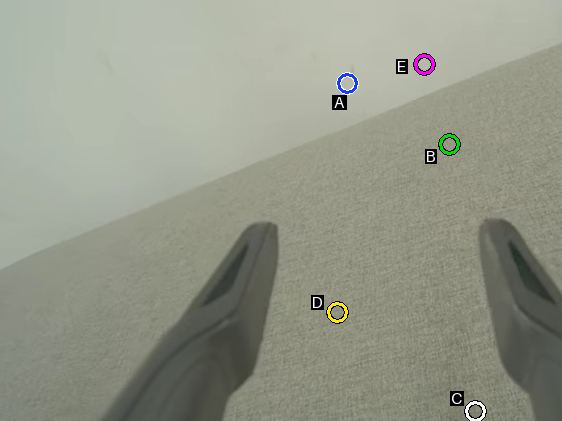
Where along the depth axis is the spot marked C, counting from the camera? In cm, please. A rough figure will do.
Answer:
Approximately 18 centimeters.
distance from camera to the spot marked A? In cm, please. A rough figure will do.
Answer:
I'd estimate 61 centimeters.
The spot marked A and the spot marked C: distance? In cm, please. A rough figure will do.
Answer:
I get 49 centimeters.
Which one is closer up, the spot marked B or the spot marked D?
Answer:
The nearer one is the spot marked D.
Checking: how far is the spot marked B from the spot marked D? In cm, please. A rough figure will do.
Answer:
Approximately 15 centimeters.
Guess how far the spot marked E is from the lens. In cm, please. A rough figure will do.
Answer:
I'd say 57 centimeters.
